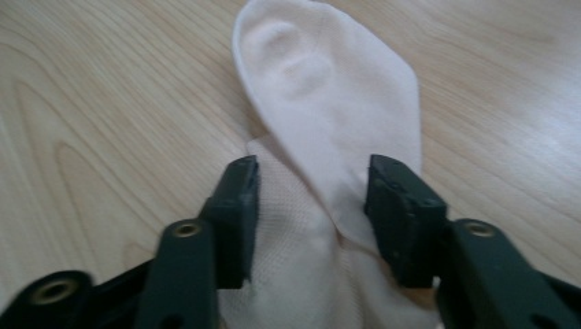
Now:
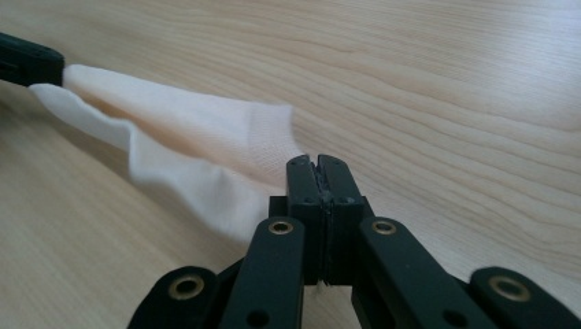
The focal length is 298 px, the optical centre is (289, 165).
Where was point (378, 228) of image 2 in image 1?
on the gripper
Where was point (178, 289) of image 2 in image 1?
on the gripper
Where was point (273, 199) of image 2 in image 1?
on the gripper
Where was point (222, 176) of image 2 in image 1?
moved
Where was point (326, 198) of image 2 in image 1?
on the gripper
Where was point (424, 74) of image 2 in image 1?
out of view
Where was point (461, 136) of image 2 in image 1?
out of view
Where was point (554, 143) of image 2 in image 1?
out of view
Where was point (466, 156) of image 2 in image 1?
out of view
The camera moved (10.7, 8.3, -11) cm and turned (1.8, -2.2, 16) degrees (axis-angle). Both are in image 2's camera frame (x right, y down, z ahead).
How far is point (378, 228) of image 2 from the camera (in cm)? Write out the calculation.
In image 1: it moves with the camera, so can't triangulate
Depth ≈ 7.4 cm
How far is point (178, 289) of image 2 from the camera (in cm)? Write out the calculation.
In image 1: it moves with the camera, so can't triangulate
Depth ≈ 5.8 cm
